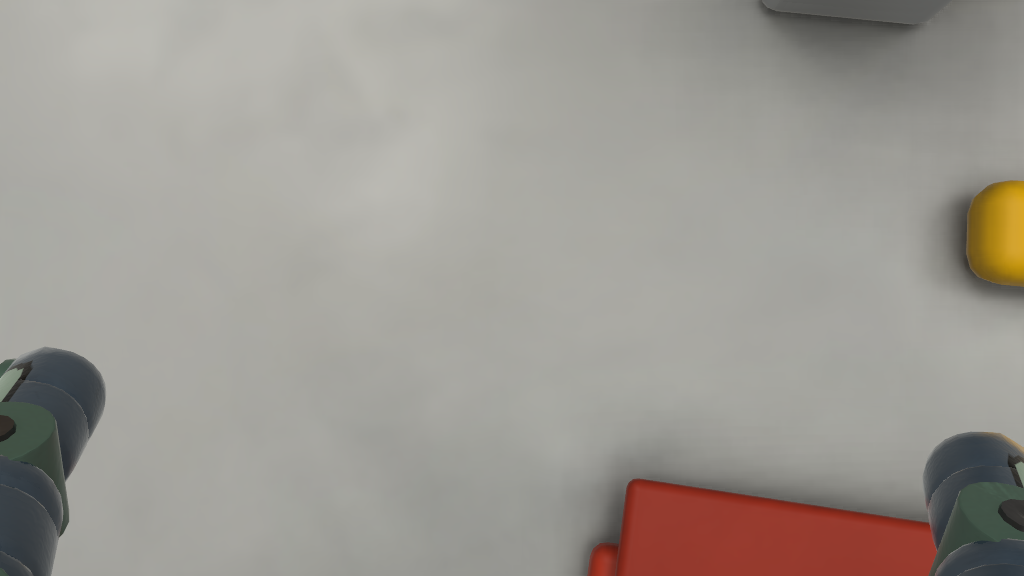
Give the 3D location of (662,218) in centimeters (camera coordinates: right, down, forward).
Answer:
(3.0, -1.4, 16.7)

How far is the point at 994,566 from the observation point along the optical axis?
69mm

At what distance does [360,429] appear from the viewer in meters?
0.16

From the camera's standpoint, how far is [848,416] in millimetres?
163

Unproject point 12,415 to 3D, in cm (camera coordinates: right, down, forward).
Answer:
(-4.5, 1.2, 7.6)

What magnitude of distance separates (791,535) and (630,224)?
6.5cm

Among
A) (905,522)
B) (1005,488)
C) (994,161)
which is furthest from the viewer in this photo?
(994,161)

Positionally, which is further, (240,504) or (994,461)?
(240,504)

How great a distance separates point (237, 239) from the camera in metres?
0.17

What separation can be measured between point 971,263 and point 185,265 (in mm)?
153

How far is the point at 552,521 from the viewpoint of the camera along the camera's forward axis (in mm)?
159

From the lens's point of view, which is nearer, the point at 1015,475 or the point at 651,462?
the point at 1015,475

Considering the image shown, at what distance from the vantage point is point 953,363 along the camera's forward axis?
164 millimetres

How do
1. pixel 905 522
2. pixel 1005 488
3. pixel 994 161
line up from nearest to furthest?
1. pixel 1005 488
2. pixel 905 522
3. pixel 994 161

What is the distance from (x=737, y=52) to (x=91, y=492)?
0.504ft

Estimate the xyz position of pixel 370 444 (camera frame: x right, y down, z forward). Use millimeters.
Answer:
(-27, 30, 161)

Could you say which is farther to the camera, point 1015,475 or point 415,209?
point 415,209

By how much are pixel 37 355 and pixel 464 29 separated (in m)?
0.11

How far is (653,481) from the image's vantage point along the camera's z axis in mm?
150

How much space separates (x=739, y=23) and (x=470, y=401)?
0.310 feet

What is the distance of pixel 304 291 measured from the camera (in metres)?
0.16

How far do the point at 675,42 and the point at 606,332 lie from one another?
2.41 inches

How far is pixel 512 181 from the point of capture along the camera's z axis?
0.17 m
